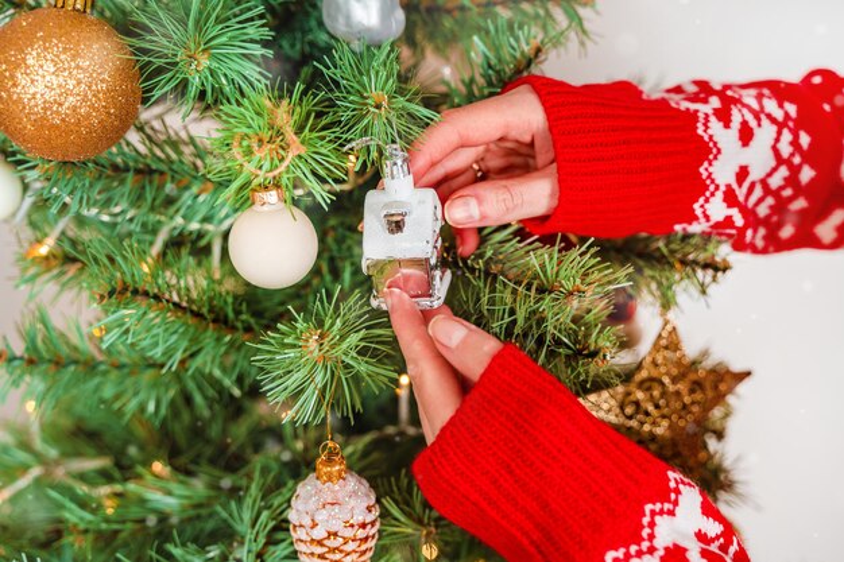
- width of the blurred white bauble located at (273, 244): 4.1 cm
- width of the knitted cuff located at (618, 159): 9.3 cm
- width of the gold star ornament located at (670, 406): 8.8 cm
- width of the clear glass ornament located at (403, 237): 3.5 cm
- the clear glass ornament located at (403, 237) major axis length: 7.6 cm
